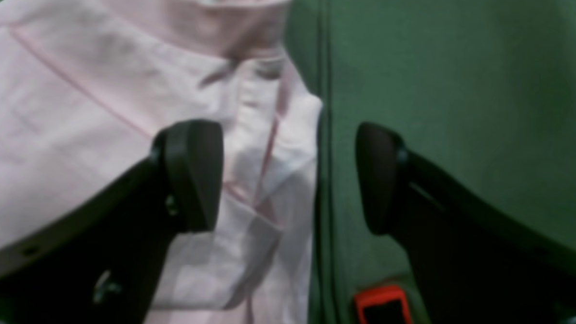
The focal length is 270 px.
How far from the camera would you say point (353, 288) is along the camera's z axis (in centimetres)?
15.1

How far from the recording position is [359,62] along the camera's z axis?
0.15m

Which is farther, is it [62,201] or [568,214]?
[568,214]

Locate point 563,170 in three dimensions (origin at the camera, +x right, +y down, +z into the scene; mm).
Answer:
(169, 5, 159)

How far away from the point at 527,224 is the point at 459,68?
0.335ft

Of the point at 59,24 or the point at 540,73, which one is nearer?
the point at 59,24

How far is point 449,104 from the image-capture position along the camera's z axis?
0.16 metres

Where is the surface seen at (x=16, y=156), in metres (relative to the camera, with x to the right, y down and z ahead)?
(-0.134, -0.003, 0.128)

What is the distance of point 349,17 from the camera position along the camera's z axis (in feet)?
0.50

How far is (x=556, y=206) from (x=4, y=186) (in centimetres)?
30.3

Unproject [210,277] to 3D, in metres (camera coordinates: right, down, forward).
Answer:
(-0.039, 0.058, 0.133)

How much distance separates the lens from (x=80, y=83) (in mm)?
134

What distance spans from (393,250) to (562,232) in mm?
107

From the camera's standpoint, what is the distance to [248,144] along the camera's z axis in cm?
12.1

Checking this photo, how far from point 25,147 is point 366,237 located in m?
0.18

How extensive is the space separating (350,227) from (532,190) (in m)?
0.11

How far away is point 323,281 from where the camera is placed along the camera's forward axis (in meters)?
0.15

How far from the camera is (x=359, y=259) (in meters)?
0.15

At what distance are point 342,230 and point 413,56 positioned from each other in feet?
0.36

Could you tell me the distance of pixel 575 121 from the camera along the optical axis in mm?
160
